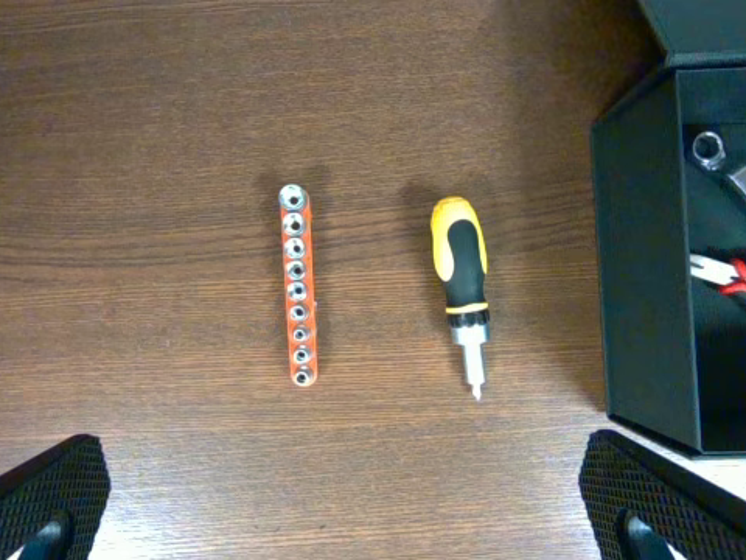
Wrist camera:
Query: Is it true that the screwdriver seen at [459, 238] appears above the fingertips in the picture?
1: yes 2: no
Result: 1
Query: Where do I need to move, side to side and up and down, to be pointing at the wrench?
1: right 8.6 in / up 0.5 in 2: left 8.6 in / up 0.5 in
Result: 1
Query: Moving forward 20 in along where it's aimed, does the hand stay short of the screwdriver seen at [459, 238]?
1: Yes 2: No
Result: 2
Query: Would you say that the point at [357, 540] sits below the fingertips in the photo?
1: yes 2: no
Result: 1
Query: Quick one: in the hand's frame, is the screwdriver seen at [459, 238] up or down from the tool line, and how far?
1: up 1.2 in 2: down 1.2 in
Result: 2
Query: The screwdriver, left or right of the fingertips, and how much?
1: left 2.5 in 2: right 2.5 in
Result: 2
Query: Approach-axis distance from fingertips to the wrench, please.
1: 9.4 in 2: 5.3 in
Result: 1
